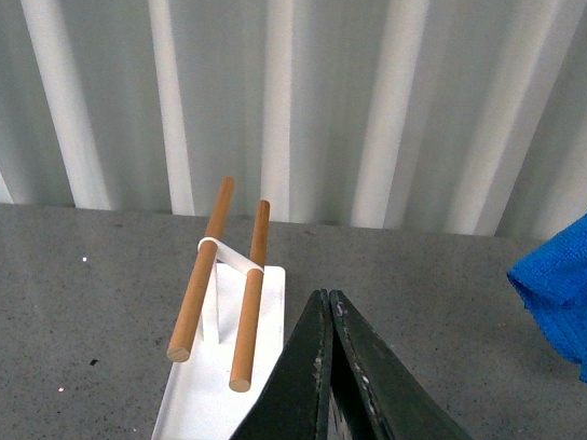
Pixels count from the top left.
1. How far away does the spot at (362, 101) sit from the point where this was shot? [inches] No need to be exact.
23 inches from the camera.
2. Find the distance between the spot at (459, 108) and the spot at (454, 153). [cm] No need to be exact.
About 7 centimeters.
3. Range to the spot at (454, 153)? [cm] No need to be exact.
About 65 centimeters from the camera.
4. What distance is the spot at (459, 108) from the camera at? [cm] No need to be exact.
It's roughly 61 centimeters from the lens.
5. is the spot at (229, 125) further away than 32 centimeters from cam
yes
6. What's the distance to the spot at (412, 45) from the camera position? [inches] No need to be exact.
Around 21 inches.
